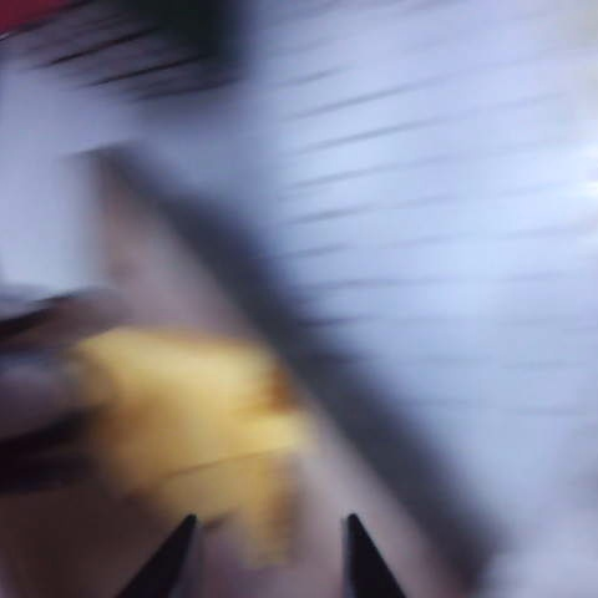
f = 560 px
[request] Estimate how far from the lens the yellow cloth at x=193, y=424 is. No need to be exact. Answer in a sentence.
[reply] The depth at the yellow cloth at x=193, y=424 is 17 cm.
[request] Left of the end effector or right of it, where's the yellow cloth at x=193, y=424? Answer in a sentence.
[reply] The side of the gripper that the yellow cloth at x=193, y=424 is on is the left.
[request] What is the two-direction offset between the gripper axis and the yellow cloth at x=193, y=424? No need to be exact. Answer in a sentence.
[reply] The in-plane displacement from the gripper axis to the yellow cloth at x=193, y=424 amounts to 3 cm left and 4 cm down.
